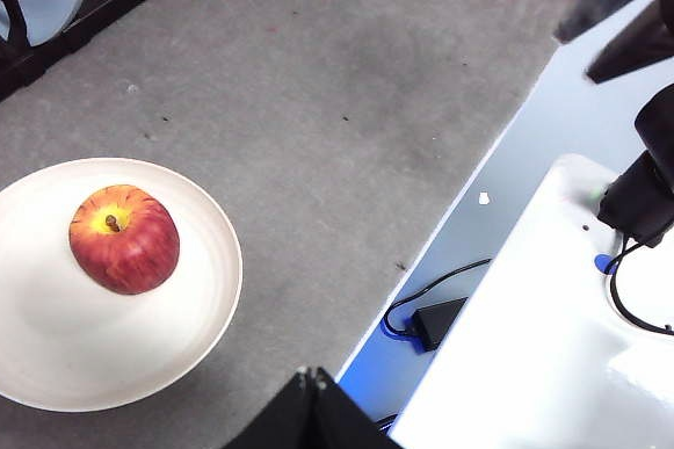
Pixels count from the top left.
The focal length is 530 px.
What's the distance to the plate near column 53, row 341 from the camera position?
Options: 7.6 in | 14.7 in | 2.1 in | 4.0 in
14.7 in
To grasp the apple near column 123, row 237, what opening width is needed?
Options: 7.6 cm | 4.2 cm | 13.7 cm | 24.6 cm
7.6 cm
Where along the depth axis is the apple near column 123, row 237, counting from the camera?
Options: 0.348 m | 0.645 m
0.348 m
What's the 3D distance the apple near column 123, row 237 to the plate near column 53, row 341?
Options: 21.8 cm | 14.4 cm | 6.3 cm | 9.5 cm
9.5 cm
